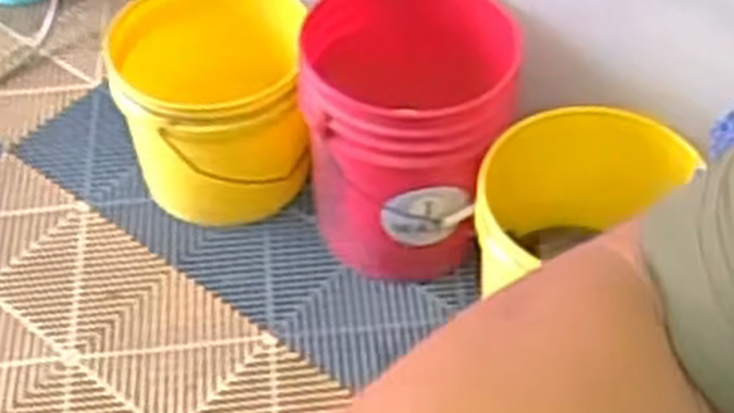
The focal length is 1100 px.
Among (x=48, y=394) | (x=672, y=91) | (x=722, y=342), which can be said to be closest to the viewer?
(x=722, y=342)

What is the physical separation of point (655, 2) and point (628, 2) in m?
0.03

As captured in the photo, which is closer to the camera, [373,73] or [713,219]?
[713,219]

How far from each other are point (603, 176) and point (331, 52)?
1.307ft

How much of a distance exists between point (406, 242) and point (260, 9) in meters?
0.44

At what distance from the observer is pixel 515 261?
138.2cm

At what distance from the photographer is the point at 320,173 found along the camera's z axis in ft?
4.87

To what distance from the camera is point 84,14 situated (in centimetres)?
214.7

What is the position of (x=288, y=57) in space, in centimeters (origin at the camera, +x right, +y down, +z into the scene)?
(-12.0, -22.9, 167.2)

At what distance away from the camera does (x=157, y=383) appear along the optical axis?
1.56 metres

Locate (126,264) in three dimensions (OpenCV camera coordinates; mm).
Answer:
(-371, 88, 1721)

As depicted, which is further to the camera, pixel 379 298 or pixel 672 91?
pixel 379 298

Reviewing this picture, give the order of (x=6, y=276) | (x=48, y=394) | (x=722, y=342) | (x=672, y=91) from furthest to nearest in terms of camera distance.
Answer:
(x=6, y=276) → (x=48, y=394) → (x=672, y=91) → (x=722, y=342)

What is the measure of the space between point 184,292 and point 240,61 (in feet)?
1.18

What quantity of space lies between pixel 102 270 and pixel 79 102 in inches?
16.31

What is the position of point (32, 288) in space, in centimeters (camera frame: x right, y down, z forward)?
(-50.8, 12.2, 169.8)

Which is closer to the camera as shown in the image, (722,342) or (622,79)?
(722,342)

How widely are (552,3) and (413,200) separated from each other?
332mm

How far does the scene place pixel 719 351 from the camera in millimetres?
254

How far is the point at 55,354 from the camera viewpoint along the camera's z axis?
160.7 centimetres

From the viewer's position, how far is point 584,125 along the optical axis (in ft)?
4.75

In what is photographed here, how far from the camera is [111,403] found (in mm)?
1552

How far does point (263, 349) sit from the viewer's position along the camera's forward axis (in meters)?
1.60
